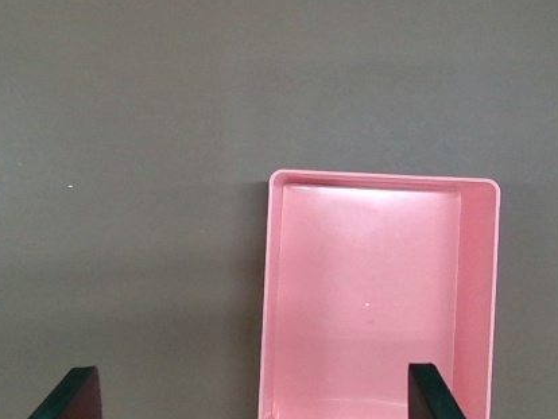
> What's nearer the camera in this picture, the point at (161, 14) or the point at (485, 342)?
the point at (485, 342)
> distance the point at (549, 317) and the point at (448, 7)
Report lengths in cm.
39.7cm
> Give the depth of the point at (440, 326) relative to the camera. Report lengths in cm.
63.7cm
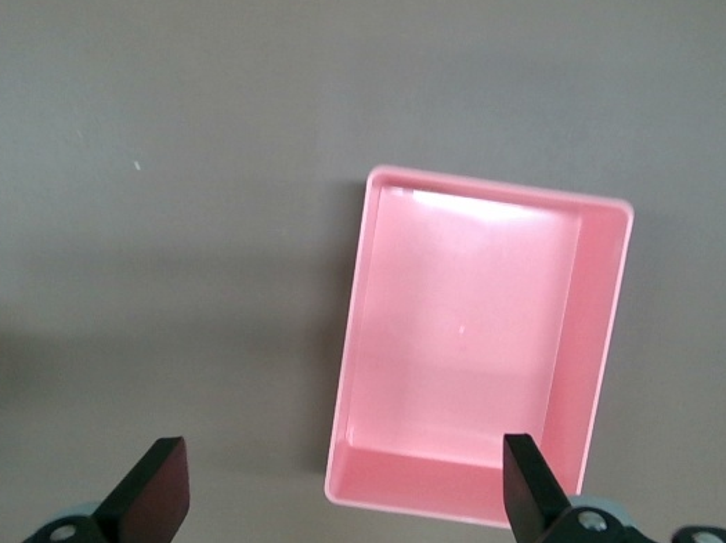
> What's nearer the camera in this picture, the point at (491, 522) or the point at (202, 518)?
the point at (491, 522)
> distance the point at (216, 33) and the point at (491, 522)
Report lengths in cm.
56.7cm
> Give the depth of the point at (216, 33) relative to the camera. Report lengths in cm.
55.7cm
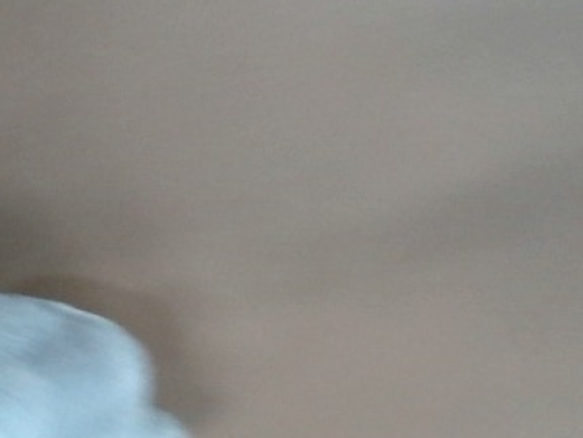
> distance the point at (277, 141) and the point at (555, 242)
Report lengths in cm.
13.3cm
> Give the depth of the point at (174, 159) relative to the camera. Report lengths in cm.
30.3cm
